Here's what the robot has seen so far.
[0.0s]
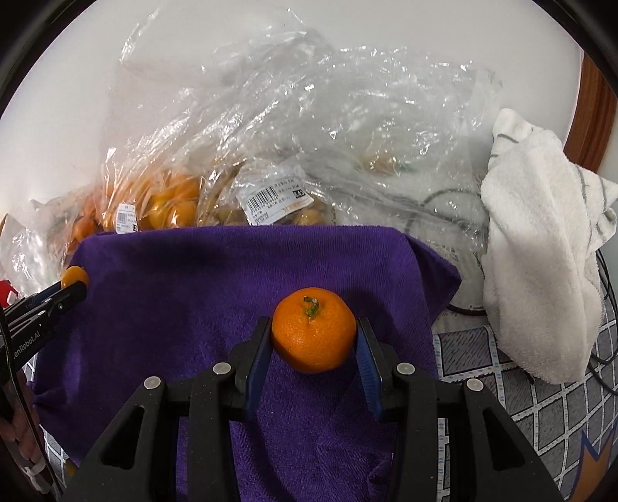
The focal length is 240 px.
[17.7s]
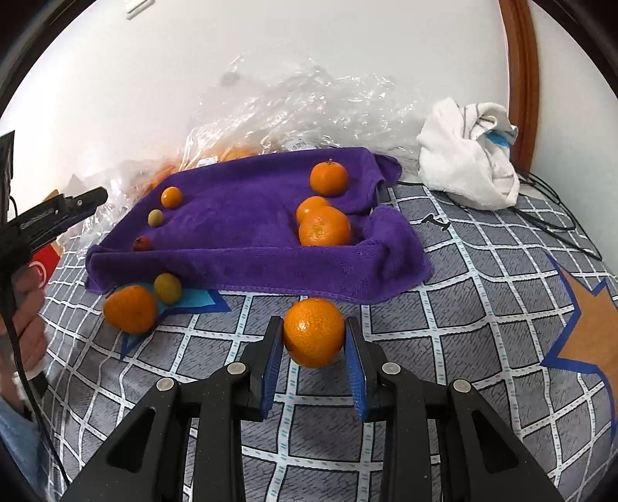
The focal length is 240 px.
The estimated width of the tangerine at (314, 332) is 3 cm.
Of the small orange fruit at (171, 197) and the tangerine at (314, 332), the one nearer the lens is the tangerine.
